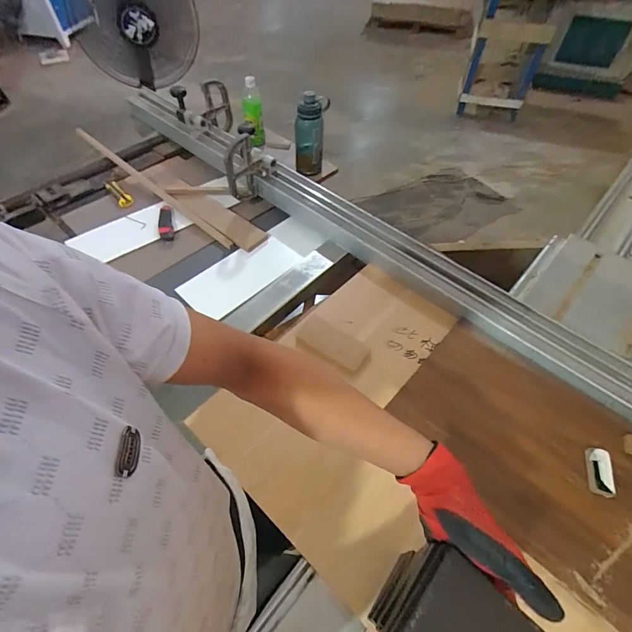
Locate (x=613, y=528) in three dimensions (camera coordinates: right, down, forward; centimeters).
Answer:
(44.1, 31.4, 53.3)

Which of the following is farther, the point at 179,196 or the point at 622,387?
the point at 179,196

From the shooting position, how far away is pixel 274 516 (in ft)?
1.838

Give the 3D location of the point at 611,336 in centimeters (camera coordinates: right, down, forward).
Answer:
(62.3, 4.3, 76.0)

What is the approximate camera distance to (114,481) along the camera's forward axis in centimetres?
22.4

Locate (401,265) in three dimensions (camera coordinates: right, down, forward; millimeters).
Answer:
(196, -115, 823)

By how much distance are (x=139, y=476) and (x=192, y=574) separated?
0.124 meters

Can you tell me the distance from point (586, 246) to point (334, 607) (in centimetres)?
97.7

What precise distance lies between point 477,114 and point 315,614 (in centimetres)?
283.7

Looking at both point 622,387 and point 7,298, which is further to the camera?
point 622,387

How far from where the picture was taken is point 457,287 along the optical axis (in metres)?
0.777

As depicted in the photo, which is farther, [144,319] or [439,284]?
[439,284]

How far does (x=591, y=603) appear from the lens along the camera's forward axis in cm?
49.2

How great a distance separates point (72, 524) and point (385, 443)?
0.888 feet

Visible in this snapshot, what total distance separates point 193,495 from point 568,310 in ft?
2.761

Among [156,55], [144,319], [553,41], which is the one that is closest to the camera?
[144,319]

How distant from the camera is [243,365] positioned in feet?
1.268

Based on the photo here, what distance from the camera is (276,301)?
842 mm

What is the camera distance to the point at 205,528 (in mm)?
330

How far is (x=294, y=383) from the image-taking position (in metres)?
0.381

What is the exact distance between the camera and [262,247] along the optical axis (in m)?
0.962

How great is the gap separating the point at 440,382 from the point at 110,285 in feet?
1.905

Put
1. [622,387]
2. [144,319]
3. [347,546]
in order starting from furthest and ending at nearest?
[622,387]
[347,546]
[144,319]
